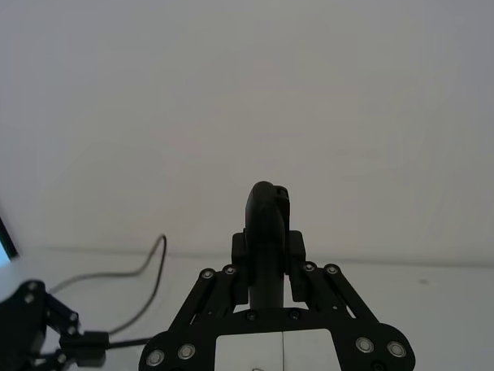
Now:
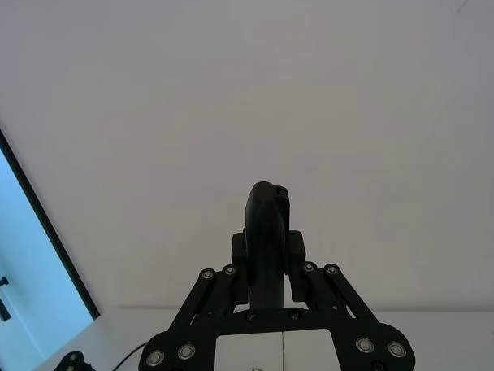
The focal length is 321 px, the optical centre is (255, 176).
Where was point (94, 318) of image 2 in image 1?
[11, 258]
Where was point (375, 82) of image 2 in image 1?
[357, 31]
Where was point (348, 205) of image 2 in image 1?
[308, 156]
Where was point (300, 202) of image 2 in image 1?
[260, 148]
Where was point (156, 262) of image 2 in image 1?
[93, 200]
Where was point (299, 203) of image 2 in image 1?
[259, 149]
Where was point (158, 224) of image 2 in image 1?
[100, 158]
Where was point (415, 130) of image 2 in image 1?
[385, 87]
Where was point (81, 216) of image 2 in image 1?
[7, 140]
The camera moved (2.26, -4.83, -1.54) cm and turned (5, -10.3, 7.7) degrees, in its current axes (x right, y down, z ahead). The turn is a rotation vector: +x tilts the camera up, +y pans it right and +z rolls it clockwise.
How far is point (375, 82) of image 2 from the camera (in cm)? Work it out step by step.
Same point in image 1: (357, 31)
Lens distortion: small
Corrected for the turn = (357, 31) rotated by (-5, 10.3, -7.7) degrees = (400, 38)
Shift in y = 38 - 82 = -44 px
Pixels from centre = 38 - 176 = -138 px
Depth = (focal length · move down - pixels from centre · move ahead) / shift = (321 · (-4.83) - (-138) · (-1.54)) / (-44) = (-1550.43 - 212.52) / (-44) = -1762.95 / (-44) = 40.1 cm
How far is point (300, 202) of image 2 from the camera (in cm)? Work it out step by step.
Same point in image 1: (260, 148)
Lens distortion: small
Corrected for the turn = (260, 148) rotated by (-5, 10.3, -7.7) degrees = (316, 171)
Shift in y = 171 - 202 = -31 px
Pixels from centre = 171 - 176 = -5 px
Depth = (focal length · move down - pixels from centre · move ahead) / shift = (321 · (-4.83) - (-5) · (-1.54)) / (-31) = (-1550.43 - 7.7) / (-31) = -1558.13 / (-31) = 50.3 cm
